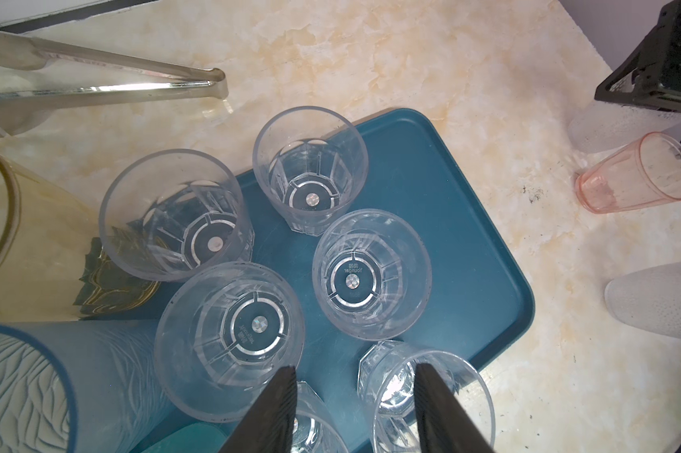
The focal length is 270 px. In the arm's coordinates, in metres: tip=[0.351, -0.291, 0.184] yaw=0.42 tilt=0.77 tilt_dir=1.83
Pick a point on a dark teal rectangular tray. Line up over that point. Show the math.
Dark teal rectangular tray: pixel (443, 187)
Where the gripper would land: (323, 341)
Gap right in the image ≈ 0.134 m
Gap up in the image ≈ 0.154 m
Image right, in the arm's axes = (cos(yaw), sin(yaw)) = (cos(0.42), sin(0.42)) = (0.913, 0.408)
Image up, in the arm's axes = (-sin(yaw), cos(yaw)) = (-0.408, 0.913)
Move = gap right × image right + gap up × image up = 0.134 × (0.913, 0.408) + 0.154 × (-0.408, 0.913) = (0.060, 0.195) m
New position = tip + move = (0.351, -0.291) + (0.060, 0.195) = (0.411, -0.096) m
Distance to move = √(0.060² + 0.195²) = 0.204 m
Lined up before the move (within 0.02 m)? 0.204 ≥ 0.02, so no
